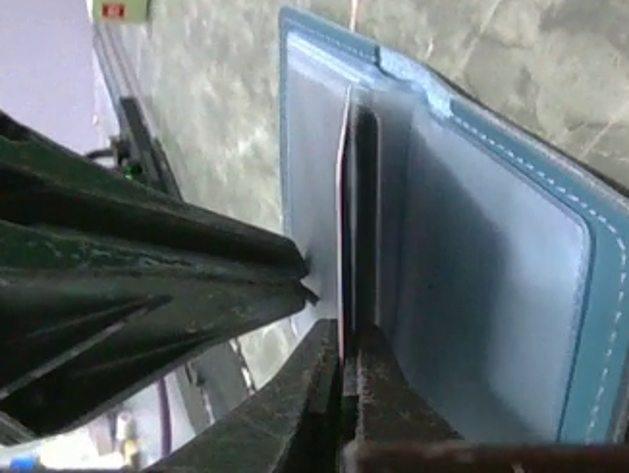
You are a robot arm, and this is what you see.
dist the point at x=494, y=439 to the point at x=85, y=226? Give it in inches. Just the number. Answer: 4.4
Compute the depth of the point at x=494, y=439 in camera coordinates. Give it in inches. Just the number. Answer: 5.5
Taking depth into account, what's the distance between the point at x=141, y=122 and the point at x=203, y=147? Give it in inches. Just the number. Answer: 6.8
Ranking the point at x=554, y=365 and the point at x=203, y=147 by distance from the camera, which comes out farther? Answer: point at x=203, y=147
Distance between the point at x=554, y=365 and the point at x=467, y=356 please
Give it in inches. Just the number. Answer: 1.2
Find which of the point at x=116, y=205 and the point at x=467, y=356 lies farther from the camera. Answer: point at x=116, y=205
